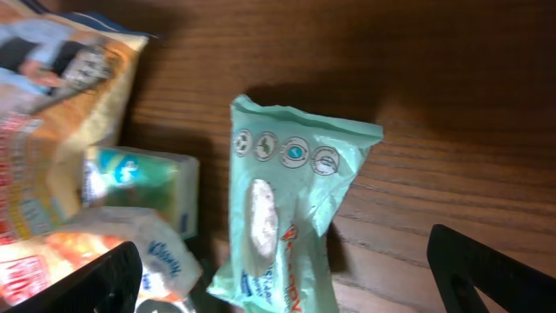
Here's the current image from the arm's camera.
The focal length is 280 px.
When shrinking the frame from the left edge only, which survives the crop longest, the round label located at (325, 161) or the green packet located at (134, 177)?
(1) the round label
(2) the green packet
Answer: 1
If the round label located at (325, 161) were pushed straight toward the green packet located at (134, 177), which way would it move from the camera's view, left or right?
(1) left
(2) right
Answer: 1
